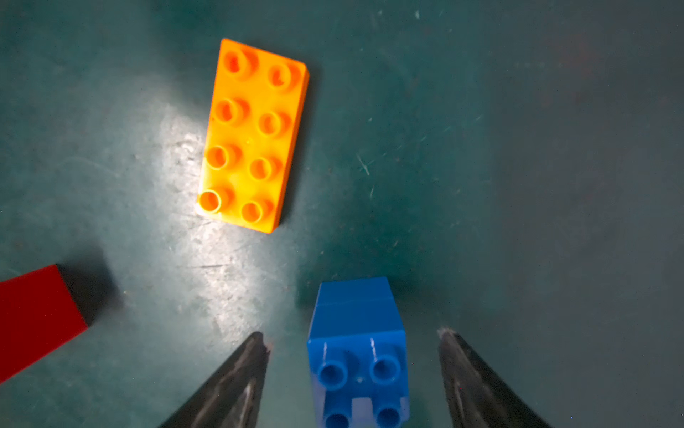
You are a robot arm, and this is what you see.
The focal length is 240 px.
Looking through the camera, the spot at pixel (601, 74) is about 0.11 m away.
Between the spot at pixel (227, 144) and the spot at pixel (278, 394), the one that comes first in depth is the spot at pixel (227, 144).
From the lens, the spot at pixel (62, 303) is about 0.11 m away.
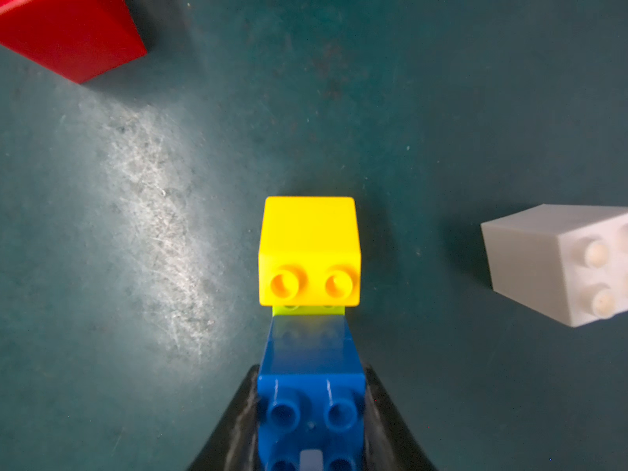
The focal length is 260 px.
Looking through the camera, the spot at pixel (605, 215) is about 0.10 m away.
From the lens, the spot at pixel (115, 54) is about 0.10 m away.
